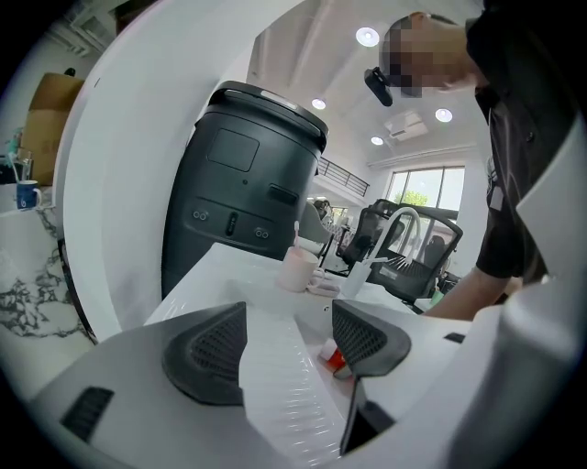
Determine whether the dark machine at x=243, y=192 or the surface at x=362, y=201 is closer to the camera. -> The closer one is the dark machine at x=243, y=192.
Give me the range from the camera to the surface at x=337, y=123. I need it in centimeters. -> It's 452.5 centimeters away.
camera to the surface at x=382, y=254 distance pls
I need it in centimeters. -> About 85.7 centimeters from the camera.
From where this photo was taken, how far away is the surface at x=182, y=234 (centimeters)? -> Approximately 41.0 centimeters.
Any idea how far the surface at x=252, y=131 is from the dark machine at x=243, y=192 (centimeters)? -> 21.9 centimeters
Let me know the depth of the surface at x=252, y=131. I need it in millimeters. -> It's 401 millimeters away.
